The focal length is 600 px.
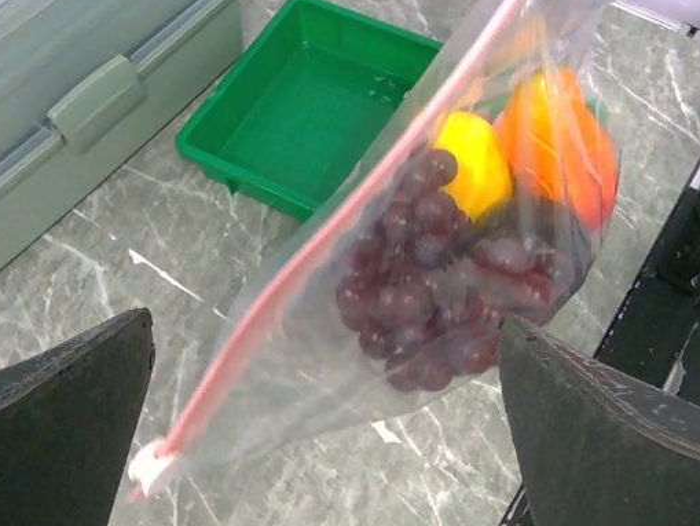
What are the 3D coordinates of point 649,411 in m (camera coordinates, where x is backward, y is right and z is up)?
(-0.086, 0.044, -0.021)

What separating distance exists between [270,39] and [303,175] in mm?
161

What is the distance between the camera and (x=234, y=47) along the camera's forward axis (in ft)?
2.255

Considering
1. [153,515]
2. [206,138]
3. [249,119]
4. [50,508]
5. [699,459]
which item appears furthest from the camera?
[249,119]

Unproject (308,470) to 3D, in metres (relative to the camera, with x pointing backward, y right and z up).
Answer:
(-0.509, -0.035, -0.177)

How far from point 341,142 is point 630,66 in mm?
357

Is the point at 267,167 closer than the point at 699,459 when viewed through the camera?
No

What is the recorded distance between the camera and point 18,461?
89mm

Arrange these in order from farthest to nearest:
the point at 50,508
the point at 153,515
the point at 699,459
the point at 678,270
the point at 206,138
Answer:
the point at 206,138 > the point at 678,270 > the point at 153,515 > the point at 50,508 > the point at 699,459

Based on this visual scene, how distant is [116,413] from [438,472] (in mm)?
426

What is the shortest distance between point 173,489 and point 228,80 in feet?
1.318

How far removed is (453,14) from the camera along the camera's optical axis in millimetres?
738

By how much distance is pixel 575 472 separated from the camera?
0.326 feet

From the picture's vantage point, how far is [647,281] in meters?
0.574

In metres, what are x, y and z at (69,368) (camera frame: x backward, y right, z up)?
(-0.105, -0.050, -0.019)

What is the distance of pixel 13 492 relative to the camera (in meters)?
0.088

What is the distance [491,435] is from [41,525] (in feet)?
1.535

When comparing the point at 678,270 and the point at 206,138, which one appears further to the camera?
the point at 206,138

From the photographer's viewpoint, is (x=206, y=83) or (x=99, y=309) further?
(x=206, y=83)

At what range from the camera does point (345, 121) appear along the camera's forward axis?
2.187ft

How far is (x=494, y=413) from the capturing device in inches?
20.69

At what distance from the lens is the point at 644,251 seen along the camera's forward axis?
591mm

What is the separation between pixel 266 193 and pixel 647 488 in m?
0.522
